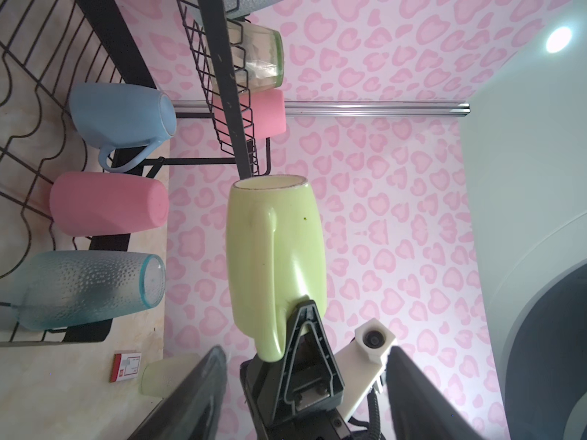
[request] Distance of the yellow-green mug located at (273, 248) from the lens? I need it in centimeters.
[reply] 15.8 cm
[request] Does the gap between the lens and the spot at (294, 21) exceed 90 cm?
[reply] No
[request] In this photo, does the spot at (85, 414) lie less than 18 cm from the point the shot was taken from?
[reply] No
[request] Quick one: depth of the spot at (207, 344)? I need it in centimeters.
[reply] 68.4 cm
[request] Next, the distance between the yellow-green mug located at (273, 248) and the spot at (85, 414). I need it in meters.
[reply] 0.431 m
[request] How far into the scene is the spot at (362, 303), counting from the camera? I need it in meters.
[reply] 0.721 m
